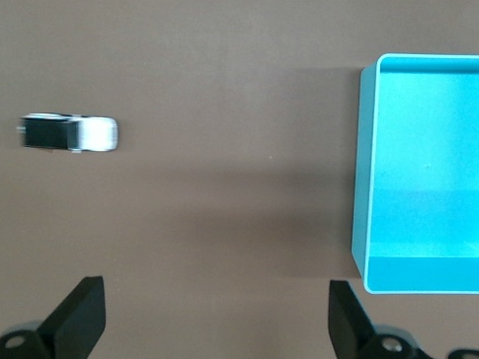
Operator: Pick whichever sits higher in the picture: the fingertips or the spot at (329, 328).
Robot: The fingertips are higher in the picture.
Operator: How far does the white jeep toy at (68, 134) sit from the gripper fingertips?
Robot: Around 16.9 inches to the white jeep toy at (68, 134).
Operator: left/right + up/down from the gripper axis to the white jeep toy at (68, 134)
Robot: The alignment correction needed for the white jeep toy at (68, 134) in the end effector's frame is 8.9 inches to the left and 1.6 inches up.
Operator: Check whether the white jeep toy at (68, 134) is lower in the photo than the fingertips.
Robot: No.
